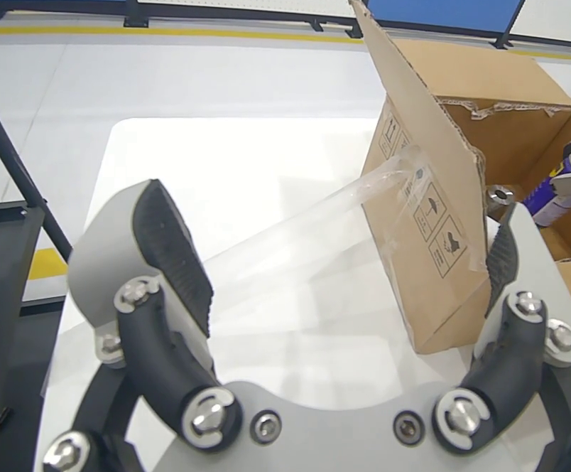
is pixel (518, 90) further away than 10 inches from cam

yes

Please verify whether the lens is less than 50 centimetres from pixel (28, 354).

no

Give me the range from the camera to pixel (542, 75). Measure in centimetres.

about 42.7 centimetres

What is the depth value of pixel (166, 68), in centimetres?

about 178.9 centimetres

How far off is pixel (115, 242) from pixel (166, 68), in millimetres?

about 2009 millimetres

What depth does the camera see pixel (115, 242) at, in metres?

about 0.090 metres

